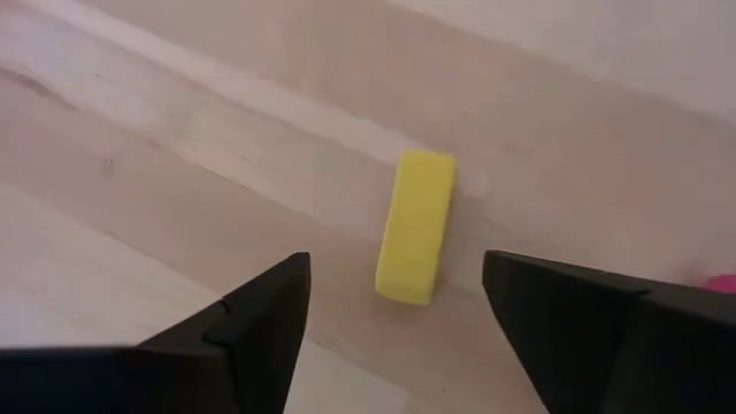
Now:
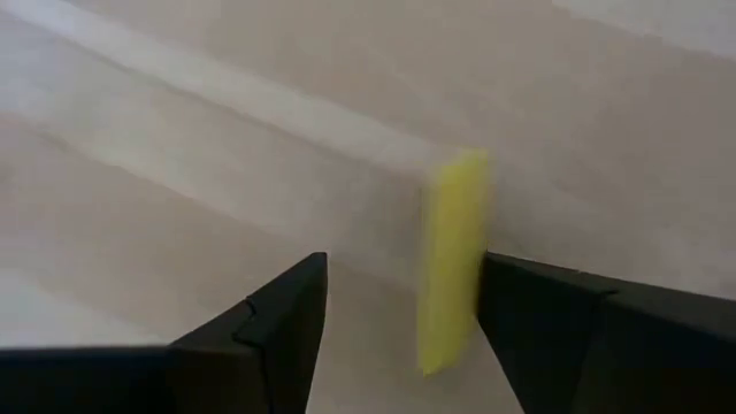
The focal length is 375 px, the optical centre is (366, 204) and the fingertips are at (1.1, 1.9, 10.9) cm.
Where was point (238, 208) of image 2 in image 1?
[279, 194]
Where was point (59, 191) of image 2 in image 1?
[149, 179]
